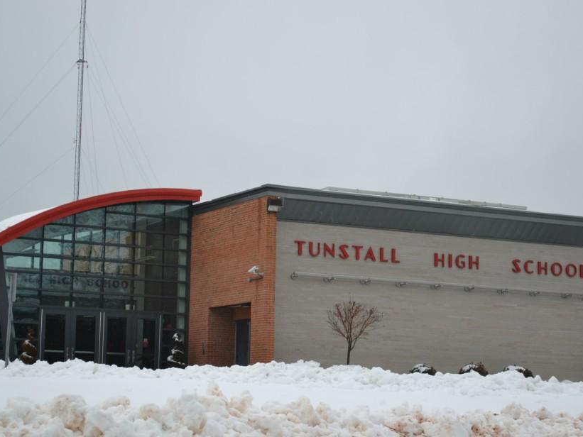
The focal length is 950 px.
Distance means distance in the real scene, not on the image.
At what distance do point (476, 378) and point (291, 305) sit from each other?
8.12 m

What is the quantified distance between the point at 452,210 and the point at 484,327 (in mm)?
4438

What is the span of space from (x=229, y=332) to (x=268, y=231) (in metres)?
4.81

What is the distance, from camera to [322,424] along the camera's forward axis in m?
12.7

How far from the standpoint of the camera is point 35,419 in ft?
36.4

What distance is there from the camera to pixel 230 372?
2551 cm

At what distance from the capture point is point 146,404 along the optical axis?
11.9 m

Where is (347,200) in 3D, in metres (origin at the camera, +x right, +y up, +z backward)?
(1.96, 0.63, -33.38)

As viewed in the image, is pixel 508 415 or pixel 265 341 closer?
pixel 508 415

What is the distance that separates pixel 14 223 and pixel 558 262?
20.4 meters

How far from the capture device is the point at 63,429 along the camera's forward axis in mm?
10706

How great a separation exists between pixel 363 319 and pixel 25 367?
42.9 feet

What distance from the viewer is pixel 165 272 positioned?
35.2 metres

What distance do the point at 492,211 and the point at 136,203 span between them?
13229 mm

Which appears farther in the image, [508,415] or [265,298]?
[265,298]

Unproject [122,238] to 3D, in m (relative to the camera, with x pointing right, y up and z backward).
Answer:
(-6.12, -0.71, -34.50)

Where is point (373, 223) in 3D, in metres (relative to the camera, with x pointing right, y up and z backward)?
(2.91, -0.19, -33.70)

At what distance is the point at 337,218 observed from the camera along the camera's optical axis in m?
33.2

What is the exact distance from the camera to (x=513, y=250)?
36.1 m

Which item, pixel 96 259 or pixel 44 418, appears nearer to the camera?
pixel 44 418

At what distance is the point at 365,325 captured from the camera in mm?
31825

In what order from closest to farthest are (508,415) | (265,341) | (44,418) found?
(44,418) → (508,415) → (265,341)

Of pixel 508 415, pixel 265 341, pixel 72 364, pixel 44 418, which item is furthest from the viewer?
pixel 265 341
